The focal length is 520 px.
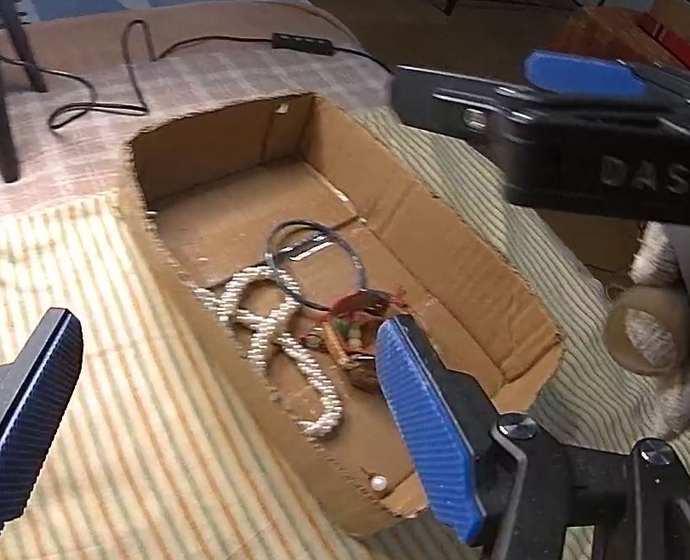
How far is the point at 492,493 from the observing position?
0.08 meters

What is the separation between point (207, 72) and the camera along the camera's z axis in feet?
1.48

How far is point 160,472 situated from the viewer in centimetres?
24.1

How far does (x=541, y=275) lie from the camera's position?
434 millimetres

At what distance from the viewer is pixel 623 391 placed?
1.267ft

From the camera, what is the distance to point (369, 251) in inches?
14.83

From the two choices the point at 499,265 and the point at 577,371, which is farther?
the point at 577,371

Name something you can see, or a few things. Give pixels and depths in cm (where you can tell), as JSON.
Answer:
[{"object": "cardboard box", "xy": [462, 235], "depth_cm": 34.1}, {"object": "tape roll", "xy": [649, 329]}, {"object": "loose pearl", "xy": [379, 486]}, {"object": "dark bangle", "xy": [313, 265]}, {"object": "pearl necklace", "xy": [292, 354]}]

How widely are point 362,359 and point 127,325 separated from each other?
0.13m

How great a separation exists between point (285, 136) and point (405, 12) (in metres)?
1.49

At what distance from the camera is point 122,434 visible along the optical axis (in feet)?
0.80

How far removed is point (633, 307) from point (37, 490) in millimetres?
271

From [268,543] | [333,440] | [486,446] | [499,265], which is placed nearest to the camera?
[486,446]

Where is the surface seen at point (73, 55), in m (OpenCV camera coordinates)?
(-0.249, -0.207, 0.408)

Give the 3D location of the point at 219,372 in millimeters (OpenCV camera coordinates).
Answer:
(-68, 53, 285)

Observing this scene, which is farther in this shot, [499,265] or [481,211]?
[481,211]

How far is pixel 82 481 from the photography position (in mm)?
222

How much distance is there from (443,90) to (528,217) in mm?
364
